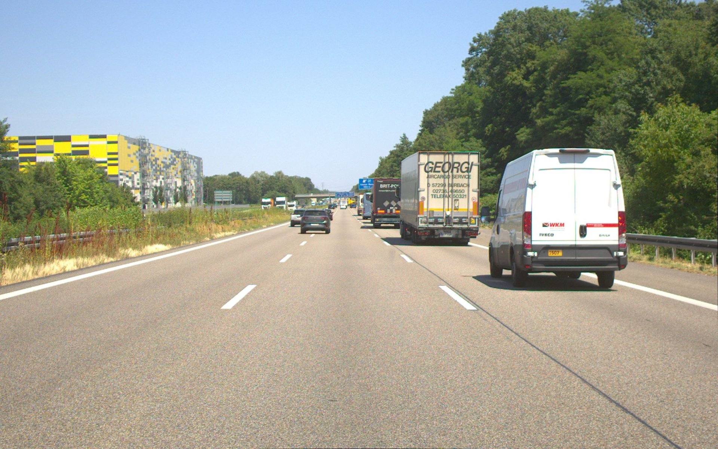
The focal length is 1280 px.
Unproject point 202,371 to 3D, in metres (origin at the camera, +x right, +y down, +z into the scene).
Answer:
(-1.48, 1.43, 12.23)

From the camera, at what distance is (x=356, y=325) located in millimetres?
17158

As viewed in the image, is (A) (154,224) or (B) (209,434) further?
(A) (154,224)

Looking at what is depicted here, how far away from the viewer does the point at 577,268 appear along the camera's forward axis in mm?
22754

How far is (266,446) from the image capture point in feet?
27.6

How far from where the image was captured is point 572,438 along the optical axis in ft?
28.5

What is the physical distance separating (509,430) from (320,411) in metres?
1.61

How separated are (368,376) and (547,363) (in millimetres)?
2088

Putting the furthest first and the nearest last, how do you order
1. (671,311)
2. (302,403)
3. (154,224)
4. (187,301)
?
(154,224) → (187,301) → (671,311) → (302,403)

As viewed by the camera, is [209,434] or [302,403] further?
[302,403]

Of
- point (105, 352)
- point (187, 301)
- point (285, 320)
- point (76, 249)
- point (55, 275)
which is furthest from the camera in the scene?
point (76, 249)

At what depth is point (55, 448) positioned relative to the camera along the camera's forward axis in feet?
27.2

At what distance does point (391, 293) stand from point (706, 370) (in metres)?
11.4

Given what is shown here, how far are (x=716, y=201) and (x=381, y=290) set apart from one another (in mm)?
23278

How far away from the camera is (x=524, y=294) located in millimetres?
23499

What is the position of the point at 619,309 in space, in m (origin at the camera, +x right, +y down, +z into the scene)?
(4.10, 1.38, 19.96)

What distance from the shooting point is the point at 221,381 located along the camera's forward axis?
1148 cm

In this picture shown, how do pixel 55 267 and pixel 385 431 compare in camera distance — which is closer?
pixel 385 431

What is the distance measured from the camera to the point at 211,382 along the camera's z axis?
1149 cm

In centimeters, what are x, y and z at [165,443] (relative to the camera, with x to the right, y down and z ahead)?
(-127, 147, 851)

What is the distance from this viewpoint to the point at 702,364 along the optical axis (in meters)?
12.9

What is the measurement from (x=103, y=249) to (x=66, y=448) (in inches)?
1166

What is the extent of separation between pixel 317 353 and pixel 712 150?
1301 inches
